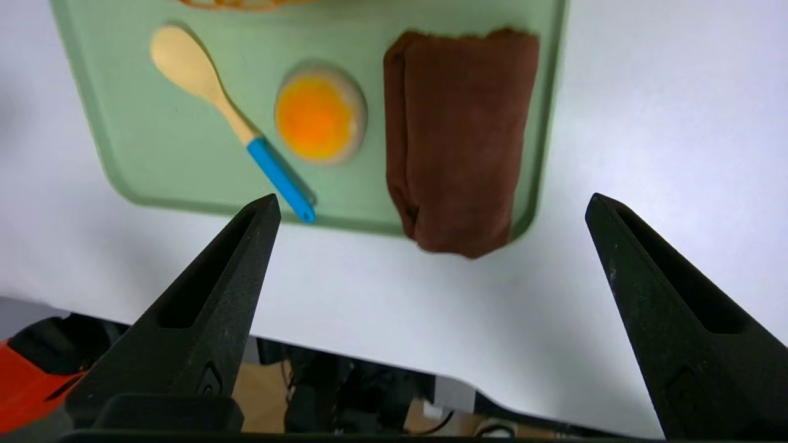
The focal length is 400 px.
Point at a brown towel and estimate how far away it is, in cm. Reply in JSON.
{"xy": [458, 79], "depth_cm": 21.1}
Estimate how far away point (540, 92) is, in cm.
25.1
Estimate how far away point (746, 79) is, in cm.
22.1
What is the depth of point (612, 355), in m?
0.310
